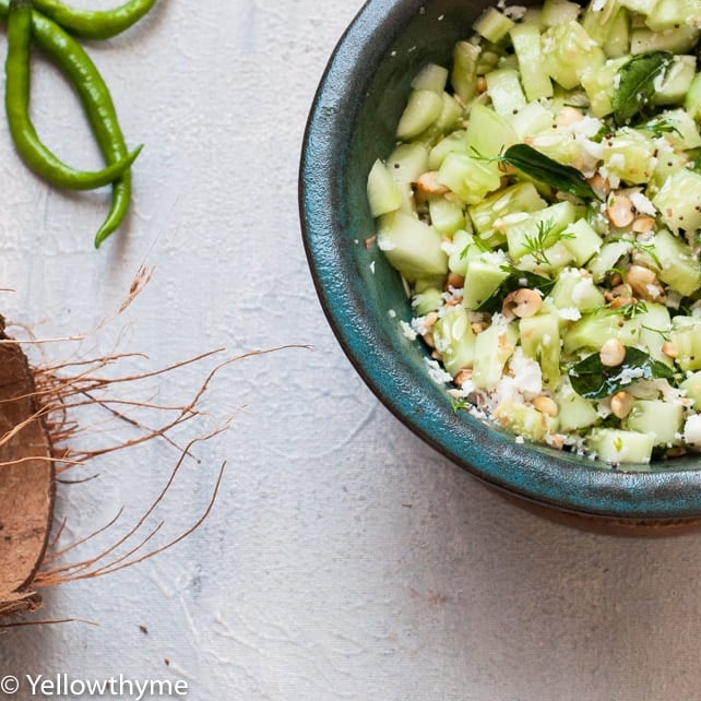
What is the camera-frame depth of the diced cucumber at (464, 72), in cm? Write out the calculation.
Edge pixels: (469, 41), (464, 103)
Physical size across the view: about 2.0 cm
Size in the image = sqrt((469 - 464)^2 + (103 - 41)^2) = 62 px
Focal length: about 2310 px
Depth = focal length * physical size / size in the image = 2310 * 2.0 / 62 = 74.5 cm
